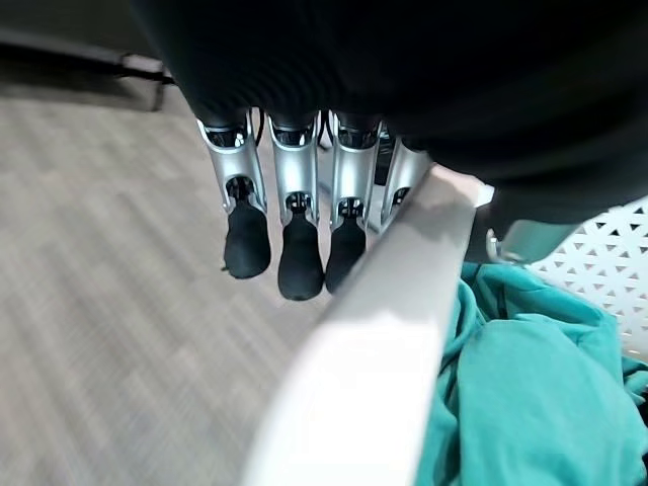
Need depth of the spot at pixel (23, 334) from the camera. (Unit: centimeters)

60.3 cm.

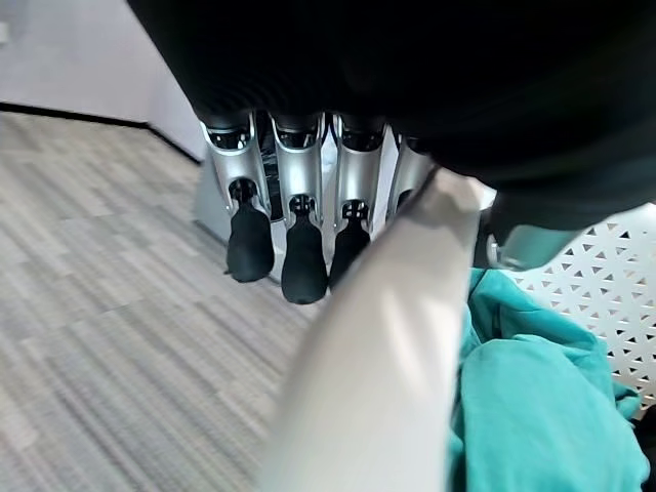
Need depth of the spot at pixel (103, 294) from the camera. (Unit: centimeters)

93.7 cm.

